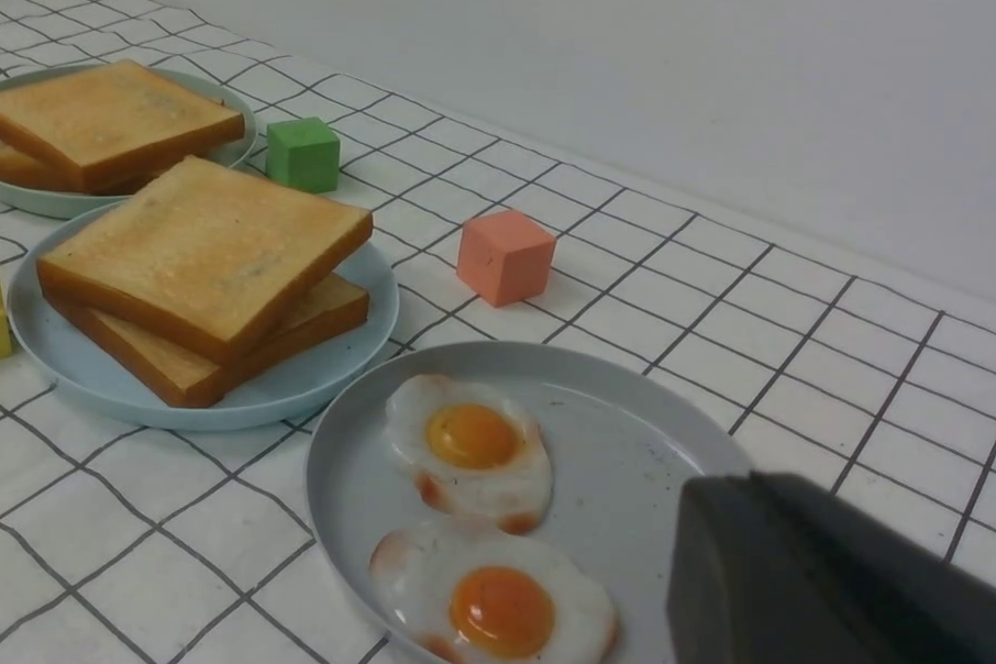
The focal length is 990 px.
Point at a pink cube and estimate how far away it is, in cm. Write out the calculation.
Location: (507, 244)
Edge pixels: (495, 306), (514, 211)
Size in the image = sqrt((514 - 495)**2 + (306 - 211)**2) = 97 px
Actual size ~ 5.3 cm
Depth = focal length * actual size / size in the image = 990 * 5.3 / 97 = 54.1 cm
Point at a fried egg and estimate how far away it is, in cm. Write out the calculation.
Location: (463, 433)
Edge pixels: (387, 423), (552, 475)
Size in the image = sqrt((552 - 387)**2 + (475 - 423)**2) = 173 px
Actual size ~ 7.3 cm
Depth = focal length * actual size / size in the image = 990 * 7.3 / 173 = 41.8 cm
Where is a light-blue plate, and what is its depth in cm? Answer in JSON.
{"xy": [301, 384], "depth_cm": 46.0}
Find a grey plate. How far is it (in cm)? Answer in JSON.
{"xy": [633, 442], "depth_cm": 44.2}
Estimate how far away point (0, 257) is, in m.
0.524
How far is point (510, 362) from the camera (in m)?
0.467
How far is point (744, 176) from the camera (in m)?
0.607
